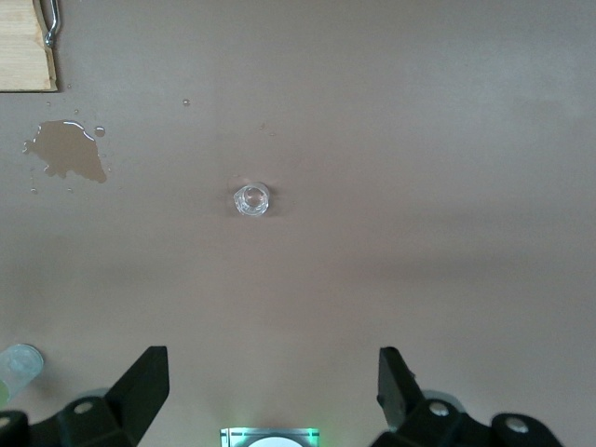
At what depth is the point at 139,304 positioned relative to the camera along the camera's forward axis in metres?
0.644

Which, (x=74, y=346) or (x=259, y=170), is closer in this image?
(x=259, y=170)

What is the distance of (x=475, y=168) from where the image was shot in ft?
1.925

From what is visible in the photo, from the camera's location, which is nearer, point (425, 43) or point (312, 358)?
point (425, 43)

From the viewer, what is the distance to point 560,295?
64.6 centimetres

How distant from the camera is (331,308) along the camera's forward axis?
649 mm

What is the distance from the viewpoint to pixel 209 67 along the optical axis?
21.46 inches

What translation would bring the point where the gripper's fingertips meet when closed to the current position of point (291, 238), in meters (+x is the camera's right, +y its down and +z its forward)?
(-0.003, -0.037, 0.451)

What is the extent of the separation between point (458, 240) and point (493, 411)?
37.1 cm

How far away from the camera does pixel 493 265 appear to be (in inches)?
24.81

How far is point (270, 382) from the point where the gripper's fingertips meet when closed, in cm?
57.9

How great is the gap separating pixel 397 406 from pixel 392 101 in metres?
0.518

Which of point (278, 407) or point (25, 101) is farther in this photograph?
point (278, 407)

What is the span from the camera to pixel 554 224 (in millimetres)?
612

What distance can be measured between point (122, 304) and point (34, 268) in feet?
0.529

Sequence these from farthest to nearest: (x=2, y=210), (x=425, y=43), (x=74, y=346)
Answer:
(x=74, y=346)
(x=2, y=210)
(x=425, y=43)

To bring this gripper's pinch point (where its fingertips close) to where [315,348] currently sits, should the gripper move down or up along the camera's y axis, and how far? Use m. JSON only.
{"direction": "down", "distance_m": 0.170}

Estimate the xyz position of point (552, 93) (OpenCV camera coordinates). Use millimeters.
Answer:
(395, -206, 558)

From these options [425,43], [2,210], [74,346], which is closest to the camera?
[425,43]

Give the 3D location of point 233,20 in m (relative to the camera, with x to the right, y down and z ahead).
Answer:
(-0.099, -0.302, 0.529)

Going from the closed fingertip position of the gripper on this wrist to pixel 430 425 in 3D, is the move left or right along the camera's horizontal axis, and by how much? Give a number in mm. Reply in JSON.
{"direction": "right", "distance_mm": 46}

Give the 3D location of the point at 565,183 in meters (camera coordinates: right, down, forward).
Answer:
(0.442, -0.069, 0.595)

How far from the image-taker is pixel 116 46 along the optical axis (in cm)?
53.6

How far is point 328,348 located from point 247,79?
0.487 meters

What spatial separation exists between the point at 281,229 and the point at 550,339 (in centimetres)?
54.5

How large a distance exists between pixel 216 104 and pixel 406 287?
0.444 metres

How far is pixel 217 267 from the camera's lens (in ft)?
2.059
